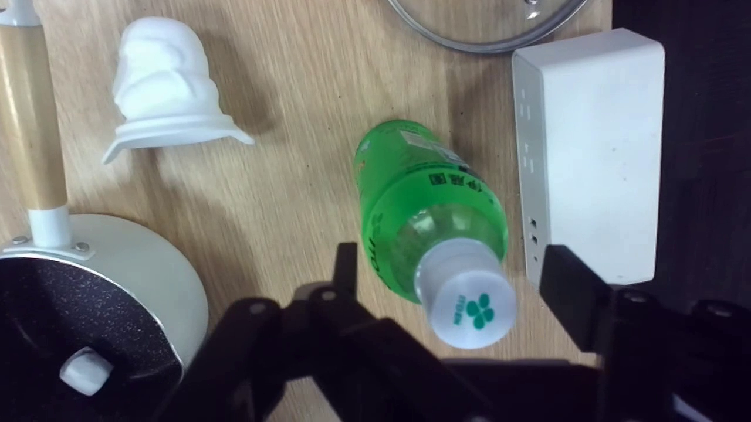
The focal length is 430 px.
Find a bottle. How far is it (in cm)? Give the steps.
Position in the image: (434, 217)
Opposite edges: (385, 284), (485, 185)
Apparent span = sqrt((485 - 385)^2 + (284 - 185)^2) = 141 px
Actual span: about 6.2 cm
Distance from the camera = focal length * actual span / apparent span = 430 * 6.2 / 141 = 18.9 cm
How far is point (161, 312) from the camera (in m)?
0.293
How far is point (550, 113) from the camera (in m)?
0.274
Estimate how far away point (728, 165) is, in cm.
116.0
